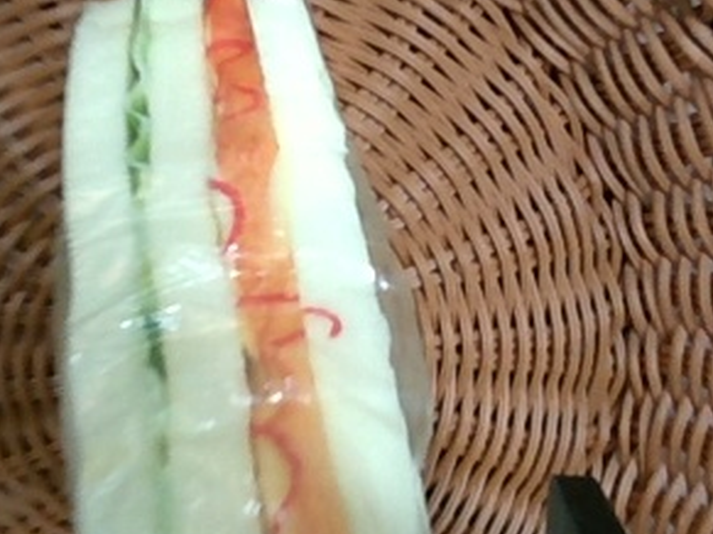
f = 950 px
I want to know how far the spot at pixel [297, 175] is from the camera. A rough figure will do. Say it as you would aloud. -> Sixteen centimetres.
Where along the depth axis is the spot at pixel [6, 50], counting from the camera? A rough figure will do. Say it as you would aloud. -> Twenty-one centimetres.
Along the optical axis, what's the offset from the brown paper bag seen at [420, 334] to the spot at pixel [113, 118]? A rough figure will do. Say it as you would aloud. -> Not in view.
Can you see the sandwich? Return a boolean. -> True
